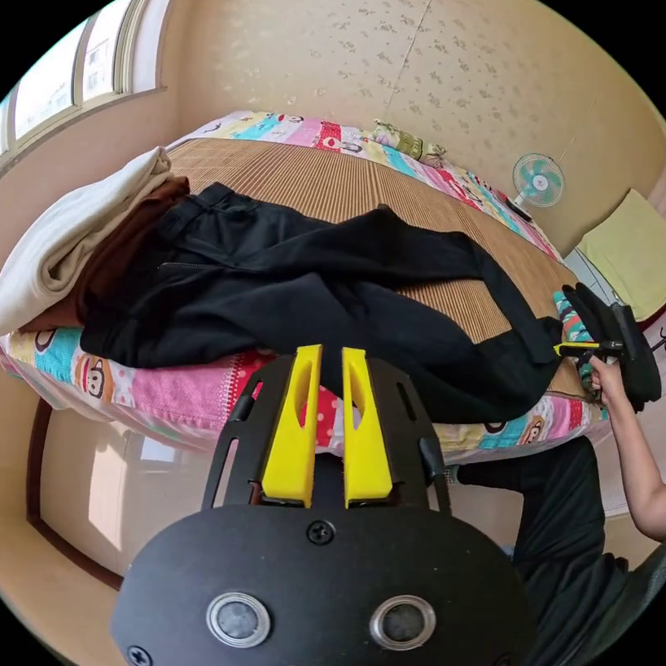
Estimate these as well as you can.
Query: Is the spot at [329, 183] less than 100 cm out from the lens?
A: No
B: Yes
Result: B: Yes
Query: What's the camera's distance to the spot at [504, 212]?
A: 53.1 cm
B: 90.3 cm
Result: B: 90.3 cm
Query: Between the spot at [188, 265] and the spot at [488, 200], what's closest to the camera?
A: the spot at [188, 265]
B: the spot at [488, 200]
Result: A: the spot at [188, 265]
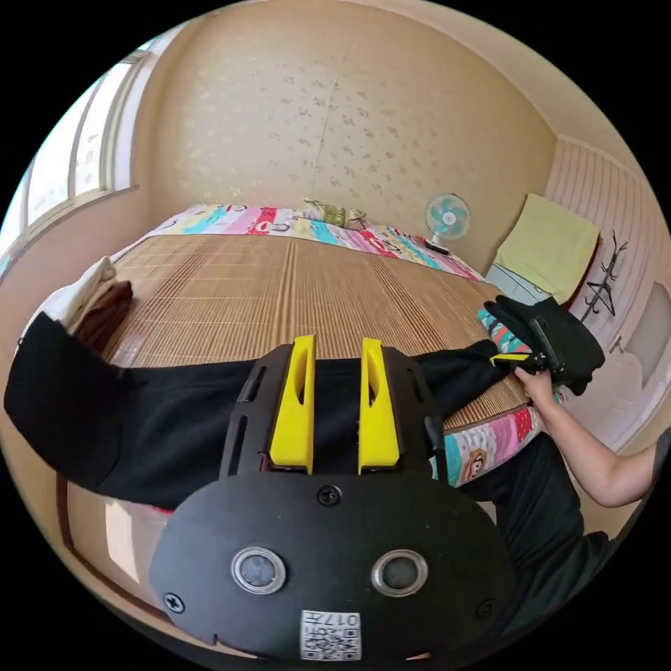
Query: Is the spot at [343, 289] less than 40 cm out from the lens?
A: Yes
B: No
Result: B: No
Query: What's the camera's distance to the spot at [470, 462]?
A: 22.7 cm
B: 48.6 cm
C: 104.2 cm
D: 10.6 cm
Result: A: 22.7 cm
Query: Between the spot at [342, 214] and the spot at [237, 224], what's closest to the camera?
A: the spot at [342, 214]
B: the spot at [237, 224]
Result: B: the spot at [237, 224]
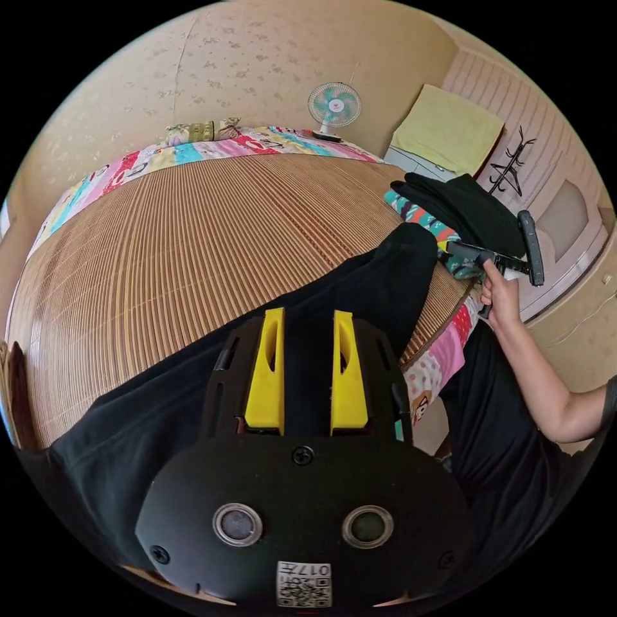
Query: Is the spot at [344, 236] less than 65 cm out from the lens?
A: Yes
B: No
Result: A: Yes
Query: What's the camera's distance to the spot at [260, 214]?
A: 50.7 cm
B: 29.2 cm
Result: B: 29.2 cm
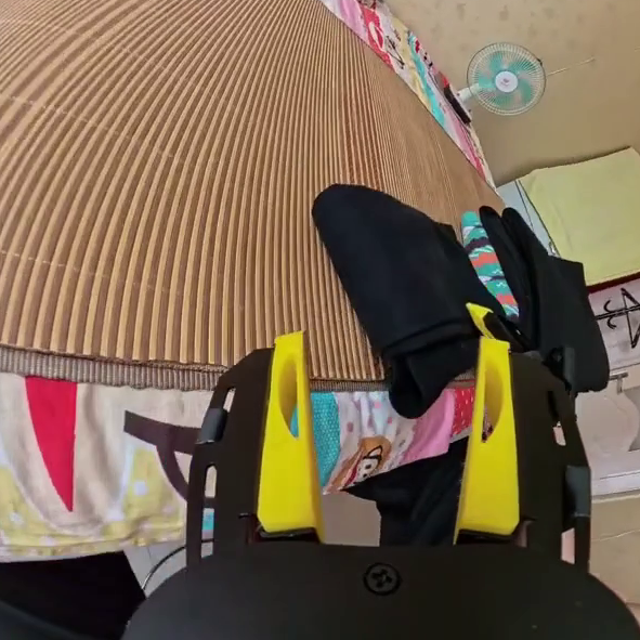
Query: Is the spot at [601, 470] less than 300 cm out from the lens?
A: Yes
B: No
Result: A: Yes
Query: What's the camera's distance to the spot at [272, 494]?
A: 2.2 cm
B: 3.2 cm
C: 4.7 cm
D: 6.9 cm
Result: D: 6.9 cm
